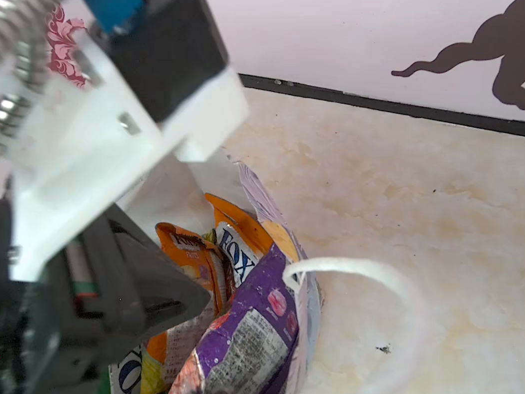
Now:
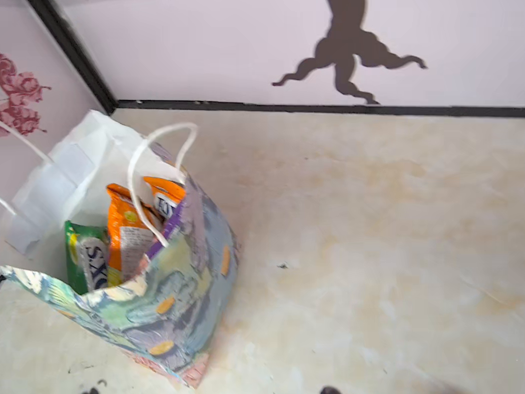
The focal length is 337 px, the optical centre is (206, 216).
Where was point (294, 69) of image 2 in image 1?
[432, 57]
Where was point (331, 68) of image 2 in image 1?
[496, 62]
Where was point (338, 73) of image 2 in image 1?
[504, 71]
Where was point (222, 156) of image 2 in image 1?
[307, 164]
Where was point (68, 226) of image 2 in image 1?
hidden
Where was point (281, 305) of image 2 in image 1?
out of view
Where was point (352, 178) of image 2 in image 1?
[509, 238]
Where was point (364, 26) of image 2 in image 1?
out of view
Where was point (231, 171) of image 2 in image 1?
[319, 187]
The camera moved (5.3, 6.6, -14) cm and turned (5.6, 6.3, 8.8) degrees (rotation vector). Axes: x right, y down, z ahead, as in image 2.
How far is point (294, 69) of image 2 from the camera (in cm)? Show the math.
In image 1: (432, 57)
Lens distortion: small, but non-square pixels can throw off triangulation
Estimated depth ≈ 62.7 cm
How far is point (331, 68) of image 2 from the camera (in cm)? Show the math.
In image 1: (496, 62)
Lens distortion: small, but non-square pixels can throw off triangulation
Estimated depth ≈ 59.5 cm
